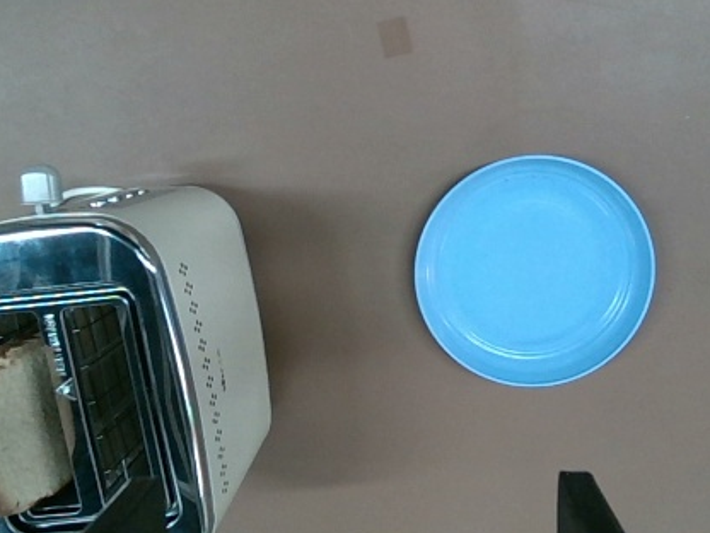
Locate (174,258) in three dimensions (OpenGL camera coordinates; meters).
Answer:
(-0.115, 0.005, -0.436)

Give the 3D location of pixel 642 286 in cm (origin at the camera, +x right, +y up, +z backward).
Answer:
(24.2, -1.7, -54.1)

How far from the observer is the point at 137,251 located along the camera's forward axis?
1.337 feet

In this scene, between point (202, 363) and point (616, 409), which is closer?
point (202, 363)

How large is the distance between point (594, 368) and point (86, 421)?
39.5 cm

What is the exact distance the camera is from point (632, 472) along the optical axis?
59.9 centimetres

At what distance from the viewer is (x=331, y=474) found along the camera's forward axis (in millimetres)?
633

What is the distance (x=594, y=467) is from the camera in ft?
1.974

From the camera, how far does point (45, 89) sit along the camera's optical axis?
576 mm

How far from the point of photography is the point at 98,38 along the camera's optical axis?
1.839 feet

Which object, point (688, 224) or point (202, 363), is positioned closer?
point (202, 363)

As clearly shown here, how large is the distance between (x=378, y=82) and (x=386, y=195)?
9.4 cm

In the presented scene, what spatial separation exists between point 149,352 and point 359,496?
0.298 meters

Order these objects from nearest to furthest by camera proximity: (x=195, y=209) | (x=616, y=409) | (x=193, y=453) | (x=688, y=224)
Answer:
(x=193, y=453) < (x=195, y=209) < (x=688, y=224) < (x=616, y=409)

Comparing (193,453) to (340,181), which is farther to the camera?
(340,181)

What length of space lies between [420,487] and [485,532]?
0.077 meters

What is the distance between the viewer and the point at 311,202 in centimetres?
57.3

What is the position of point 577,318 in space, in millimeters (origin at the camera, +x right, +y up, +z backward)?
(192, -45, -560)

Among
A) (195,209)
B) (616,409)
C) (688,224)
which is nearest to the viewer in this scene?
(195,209)

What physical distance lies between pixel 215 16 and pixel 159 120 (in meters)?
0.100

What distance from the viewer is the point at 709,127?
520 mm

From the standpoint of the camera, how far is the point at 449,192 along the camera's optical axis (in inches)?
21.90

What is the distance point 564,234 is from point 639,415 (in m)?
0.186
